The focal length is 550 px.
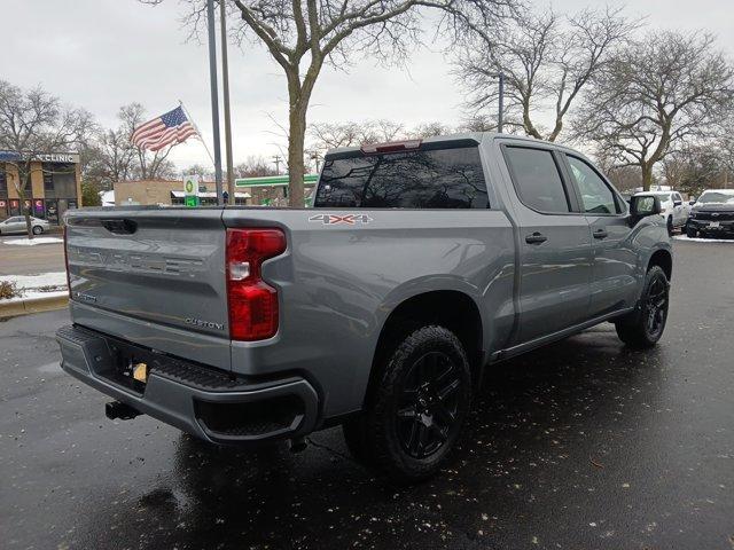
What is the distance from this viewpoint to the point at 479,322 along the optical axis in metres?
3.25

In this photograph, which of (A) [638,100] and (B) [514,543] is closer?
(B) [514,543]

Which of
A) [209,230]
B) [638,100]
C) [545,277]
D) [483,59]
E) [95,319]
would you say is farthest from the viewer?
[638,100]

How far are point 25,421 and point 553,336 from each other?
3818mm

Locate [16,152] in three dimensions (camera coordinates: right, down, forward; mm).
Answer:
(-25430, -8865, 39969)

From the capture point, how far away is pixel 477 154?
351 cm

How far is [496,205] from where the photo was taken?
11.2 feet

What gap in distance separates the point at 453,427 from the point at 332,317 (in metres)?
1.20

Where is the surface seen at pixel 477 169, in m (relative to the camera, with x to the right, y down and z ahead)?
(0.71, -0.68, 3.51)

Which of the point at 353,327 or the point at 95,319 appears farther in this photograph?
the point at 95,319

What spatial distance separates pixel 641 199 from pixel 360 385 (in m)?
3.44

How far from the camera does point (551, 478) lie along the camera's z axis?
301cm

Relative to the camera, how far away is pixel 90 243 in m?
2.97

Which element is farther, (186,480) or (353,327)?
(186,480)

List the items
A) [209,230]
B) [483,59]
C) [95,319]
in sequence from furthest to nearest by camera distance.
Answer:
[483,59] > [95,319] > [209,230]

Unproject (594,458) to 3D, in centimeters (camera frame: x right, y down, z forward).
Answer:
(133, 108, 323)

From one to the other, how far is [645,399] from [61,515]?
12.8ft

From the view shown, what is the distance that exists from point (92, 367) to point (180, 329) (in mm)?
815

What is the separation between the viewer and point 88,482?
305 centimetres

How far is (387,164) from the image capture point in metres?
3.95

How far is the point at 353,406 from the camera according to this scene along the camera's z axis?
8.43ft

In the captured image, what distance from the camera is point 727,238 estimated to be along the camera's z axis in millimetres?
20828

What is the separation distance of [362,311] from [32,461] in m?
2.35
